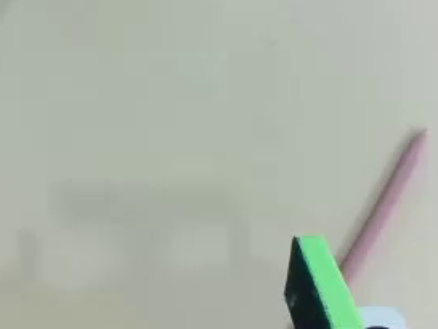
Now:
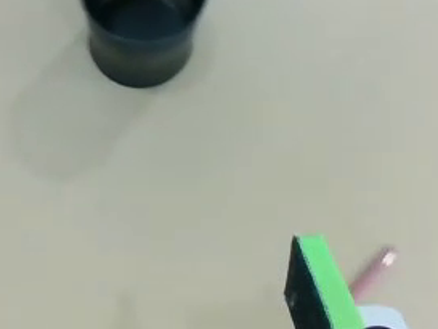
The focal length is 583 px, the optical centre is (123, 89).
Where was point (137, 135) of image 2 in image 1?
[18, 16]
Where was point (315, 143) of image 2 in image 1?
out of view
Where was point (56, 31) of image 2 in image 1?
out of view
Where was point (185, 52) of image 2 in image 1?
out of view
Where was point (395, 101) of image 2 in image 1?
out of view
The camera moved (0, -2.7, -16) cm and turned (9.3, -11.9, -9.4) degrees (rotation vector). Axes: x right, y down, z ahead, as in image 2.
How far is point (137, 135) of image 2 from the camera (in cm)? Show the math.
In image 1: (18, 16)
Lens distortion: small
Corrected for the turn = (18, 16) rotated by (-9.3, 11.9, 9.4) degrees = (146, 105)
Parallax in y = 105 - 135 = -30 px
Pixels from centre = 105 - 89 = 16 px
Depth = (focal length × move down - pixels from centre × move ahead) / parallax = (583 × (-2.7) - 16 × (-16)) / (-30) = (-1574.1 - (-256)) / (-30) = -1318.1 / (-30) = 43.9 cm
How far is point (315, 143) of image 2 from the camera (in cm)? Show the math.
In image 1: out of view, so can't triangulate
Depth ≈ 43.4 cm
